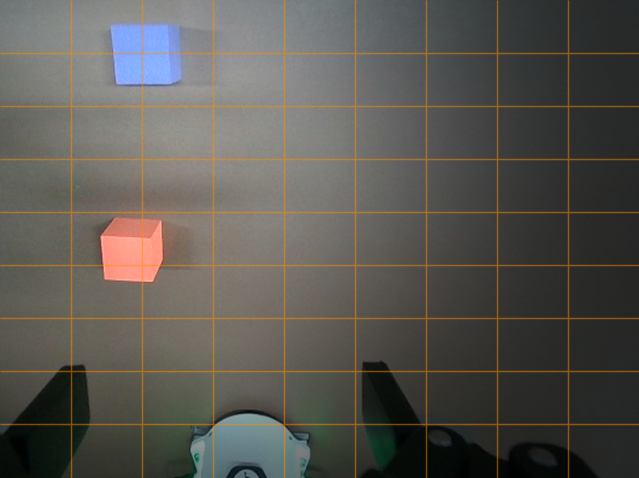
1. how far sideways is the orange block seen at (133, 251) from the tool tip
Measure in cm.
left: 14
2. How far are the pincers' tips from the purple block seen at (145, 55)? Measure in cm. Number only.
41
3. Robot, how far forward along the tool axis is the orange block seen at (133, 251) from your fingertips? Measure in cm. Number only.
40
